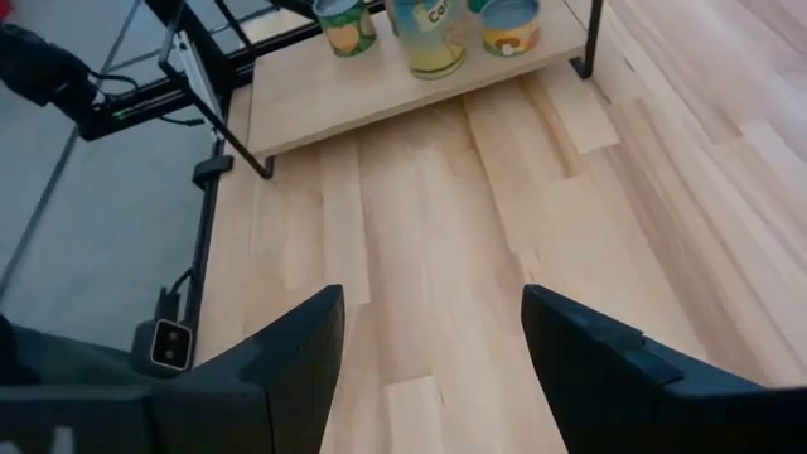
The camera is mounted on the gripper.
Operator: The distance from the gripper fingertips to the can at (441, 54) is what in mm? Reply in plain English.
Robot: 391 mm.
